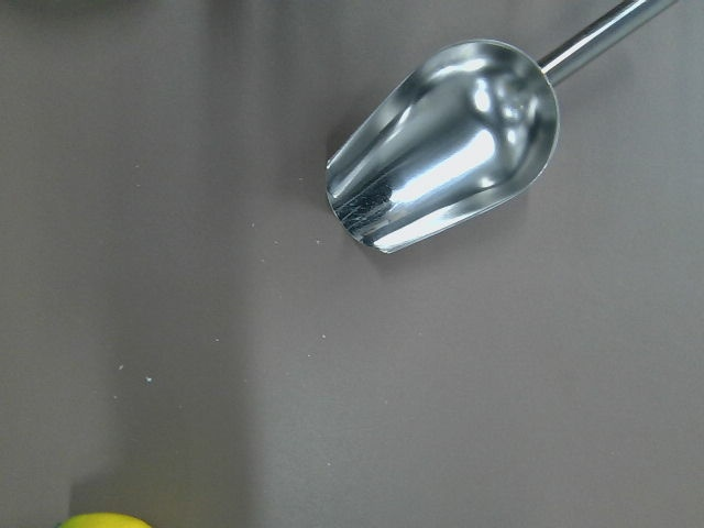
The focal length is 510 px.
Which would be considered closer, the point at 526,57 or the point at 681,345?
the point at 526,57

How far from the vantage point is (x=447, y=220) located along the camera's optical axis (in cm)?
32.3

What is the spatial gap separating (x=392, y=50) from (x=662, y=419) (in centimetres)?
31.9

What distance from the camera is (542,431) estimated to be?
0.35 metres

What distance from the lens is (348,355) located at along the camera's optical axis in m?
0.34

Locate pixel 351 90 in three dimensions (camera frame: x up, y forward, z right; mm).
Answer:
(114, 338, -1)

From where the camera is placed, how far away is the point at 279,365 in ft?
1.12

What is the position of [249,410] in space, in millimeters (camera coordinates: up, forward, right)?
(-99, 340, -70)

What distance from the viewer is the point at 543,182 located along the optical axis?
0.35 m

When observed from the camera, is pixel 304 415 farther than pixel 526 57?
Yes

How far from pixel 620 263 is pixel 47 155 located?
38.9cm

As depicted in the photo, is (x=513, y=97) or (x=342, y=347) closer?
(x=513, y=97)

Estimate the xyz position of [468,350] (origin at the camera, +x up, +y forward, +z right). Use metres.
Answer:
(-0.060, 0.348, 0.078)

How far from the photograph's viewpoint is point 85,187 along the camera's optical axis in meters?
0.33

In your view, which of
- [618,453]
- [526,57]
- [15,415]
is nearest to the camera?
[526,57]

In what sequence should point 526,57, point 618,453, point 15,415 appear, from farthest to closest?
point 618,453 → point 15,415 → point 526,57

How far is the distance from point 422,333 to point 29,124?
29.0 centimetres

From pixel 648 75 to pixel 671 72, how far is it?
1.7 cm

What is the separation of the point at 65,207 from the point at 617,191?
0.37 m

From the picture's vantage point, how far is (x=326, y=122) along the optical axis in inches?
13.27

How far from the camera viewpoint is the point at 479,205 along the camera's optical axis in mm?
319

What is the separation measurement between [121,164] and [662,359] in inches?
15.42

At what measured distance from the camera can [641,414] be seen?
0.36m
